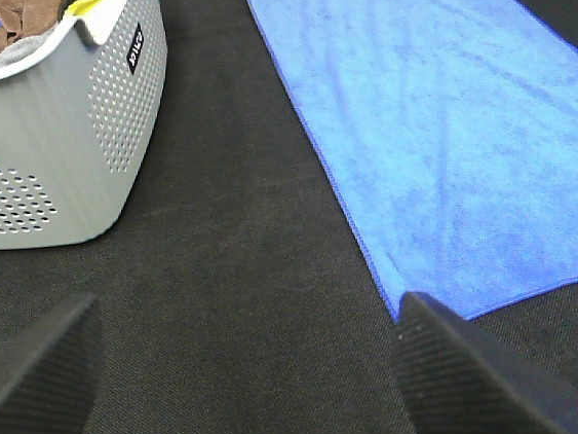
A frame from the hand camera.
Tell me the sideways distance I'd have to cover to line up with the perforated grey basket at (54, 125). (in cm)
12 to the left
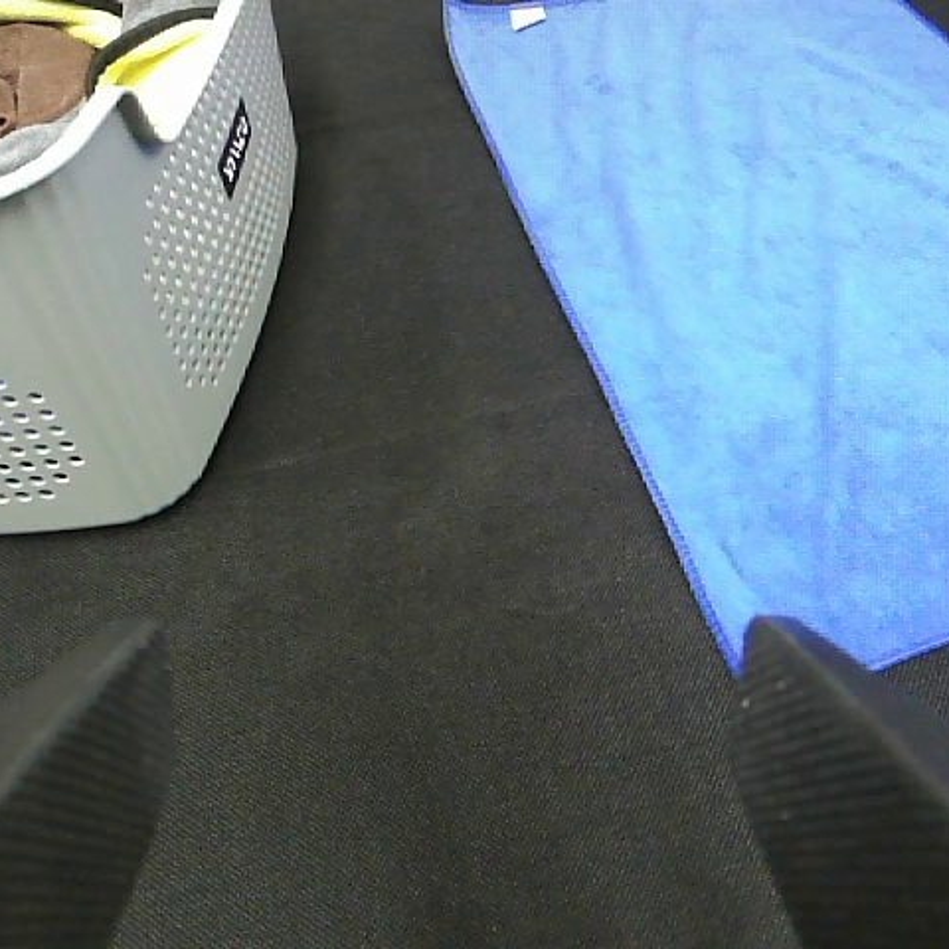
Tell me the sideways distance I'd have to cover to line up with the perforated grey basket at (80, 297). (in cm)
12 to the left
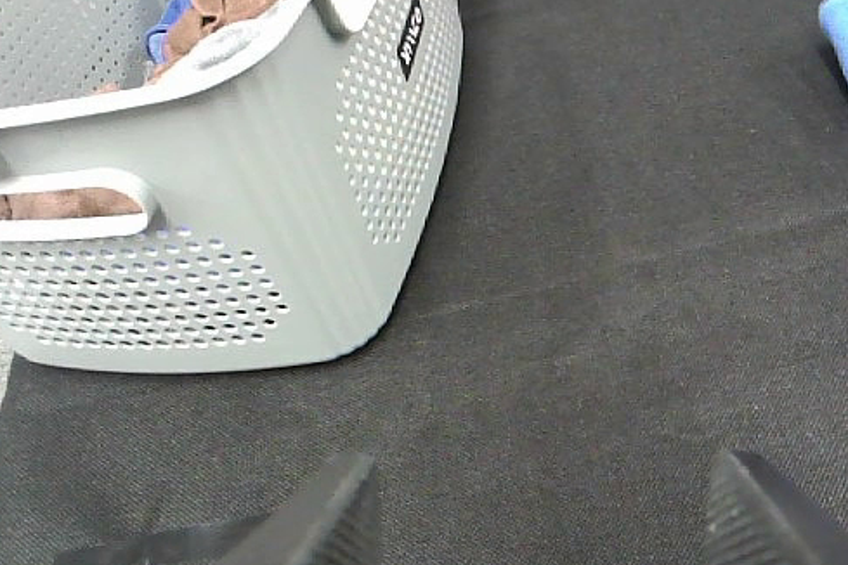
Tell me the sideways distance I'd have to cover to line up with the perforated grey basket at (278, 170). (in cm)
10 to the left
